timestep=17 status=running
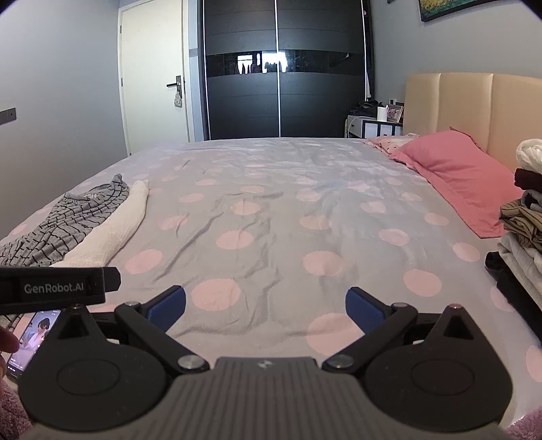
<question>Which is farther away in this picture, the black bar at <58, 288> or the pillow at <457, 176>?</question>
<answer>The pillow.</answer>
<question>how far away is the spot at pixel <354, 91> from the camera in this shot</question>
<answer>222.6 centimeters.</answer>
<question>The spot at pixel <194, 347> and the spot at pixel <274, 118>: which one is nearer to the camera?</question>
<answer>The spot at pixel <194, 347>.</answer>
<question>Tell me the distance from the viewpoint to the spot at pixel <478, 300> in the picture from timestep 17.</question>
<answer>29.8 centimeters.</answer>
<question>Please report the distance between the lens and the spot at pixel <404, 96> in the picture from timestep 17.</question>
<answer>165.6 centimeters.</answer>
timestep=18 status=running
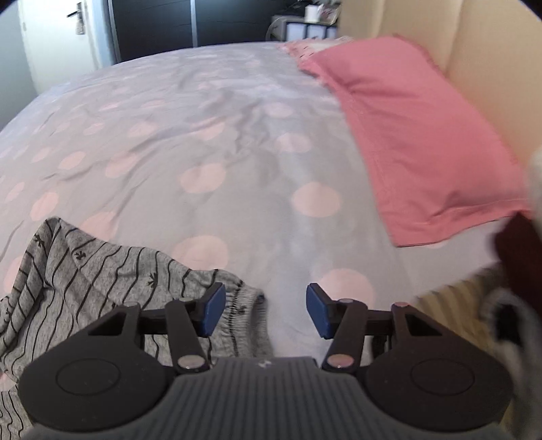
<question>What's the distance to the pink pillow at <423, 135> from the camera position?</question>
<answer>37.7 centimeters.</answer>
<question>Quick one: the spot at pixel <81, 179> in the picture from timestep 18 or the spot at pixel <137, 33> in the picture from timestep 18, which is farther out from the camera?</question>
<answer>The spot at pixel <137, 33> in the picture from timestep 18.</answer>
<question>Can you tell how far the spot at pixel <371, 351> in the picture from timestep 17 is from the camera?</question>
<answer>6.0 centimeters.</answer>
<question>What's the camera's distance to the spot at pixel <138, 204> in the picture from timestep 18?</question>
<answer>34.5 centimeters.</answer>
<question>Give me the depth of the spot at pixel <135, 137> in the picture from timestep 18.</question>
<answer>46.4 centimeters.</answer>
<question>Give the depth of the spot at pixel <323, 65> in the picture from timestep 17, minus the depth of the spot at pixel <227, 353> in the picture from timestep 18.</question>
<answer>192.1 centimeters.</answer>
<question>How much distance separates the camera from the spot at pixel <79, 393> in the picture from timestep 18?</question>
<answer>3.6 centimeters.</answer>
